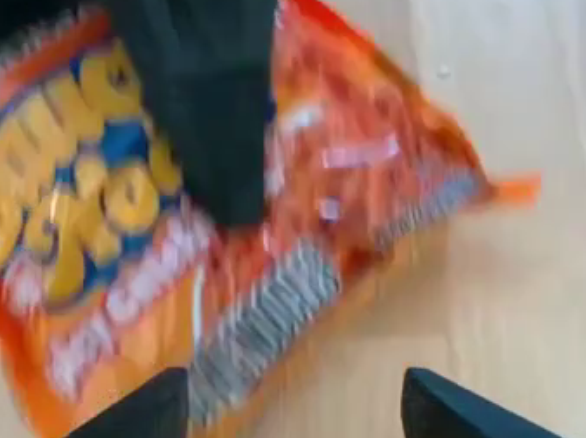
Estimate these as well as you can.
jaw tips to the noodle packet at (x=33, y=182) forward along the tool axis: 0.025 m
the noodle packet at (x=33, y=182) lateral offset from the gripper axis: 0.055 m left
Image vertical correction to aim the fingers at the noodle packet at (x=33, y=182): up
